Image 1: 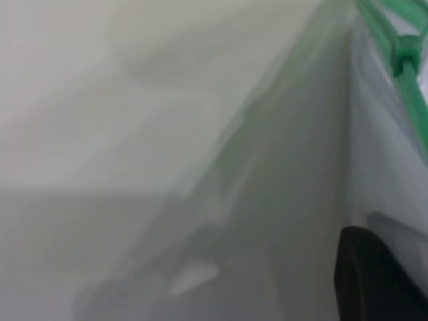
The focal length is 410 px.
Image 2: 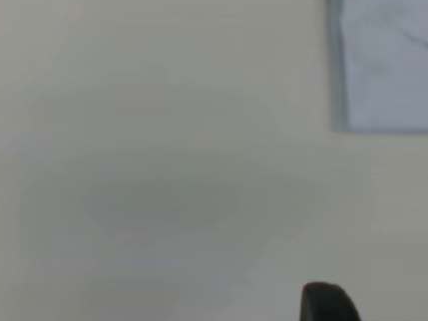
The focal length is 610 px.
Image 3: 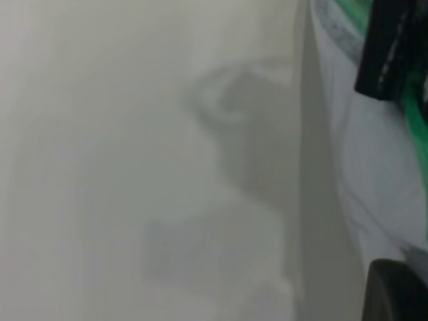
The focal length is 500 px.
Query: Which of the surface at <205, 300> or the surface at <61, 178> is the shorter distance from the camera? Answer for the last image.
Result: the surface at <205, 300>
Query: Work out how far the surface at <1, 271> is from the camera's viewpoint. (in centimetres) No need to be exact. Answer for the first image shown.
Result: 12cm
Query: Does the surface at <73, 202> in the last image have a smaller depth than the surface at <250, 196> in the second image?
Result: yep
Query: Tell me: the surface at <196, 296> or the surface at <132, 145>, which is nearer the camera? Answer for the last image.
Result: the surface at <196, 296>
